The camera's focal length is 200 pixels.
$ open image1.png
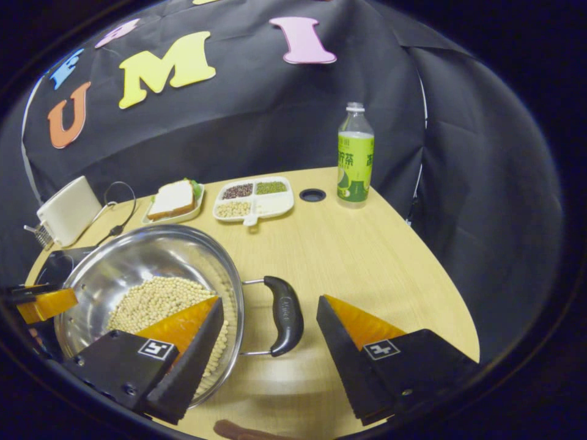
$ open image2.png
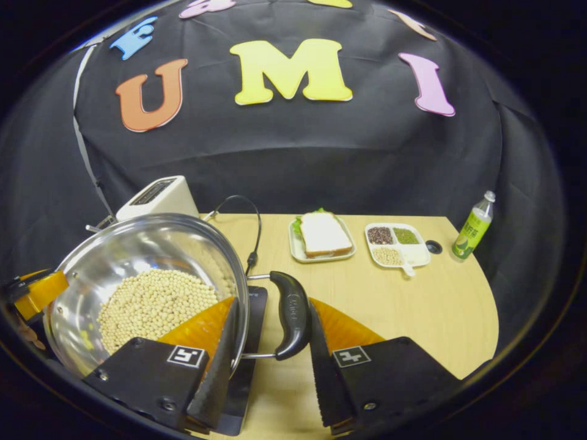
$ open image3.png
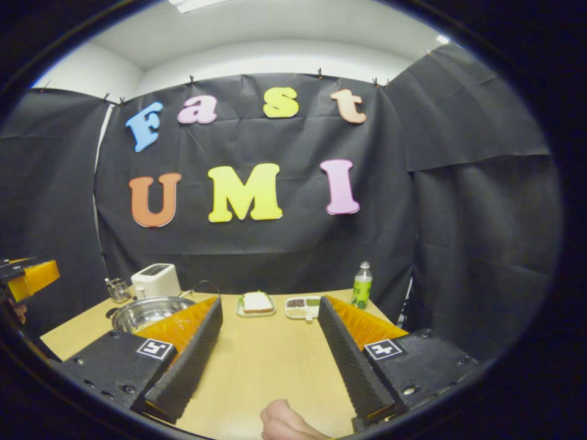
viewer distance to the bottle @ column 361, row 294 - 60.6 cm
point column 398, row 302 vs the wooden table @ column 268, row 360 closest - the wooden table @ column 268, row 360
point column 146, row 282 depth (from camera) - 51.8 cm
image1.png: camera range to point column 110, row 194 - 50.7 cm
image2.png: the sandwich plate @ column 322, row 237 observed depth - 43.2 cm
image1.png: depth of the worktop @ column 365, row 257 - 26.3 cm
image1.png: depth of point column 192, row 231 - 21.4 cm
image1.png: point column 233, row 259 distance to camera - 27.4 cm
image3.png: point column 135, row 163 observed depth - 77.6 cm
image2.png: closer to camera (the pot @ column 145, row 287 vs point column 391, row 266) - the pot @ column 145, row 287
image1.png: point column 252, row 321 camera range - 19.0 cm
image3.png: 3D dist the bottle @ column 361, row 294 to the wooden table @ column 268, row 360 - 38.8 cm
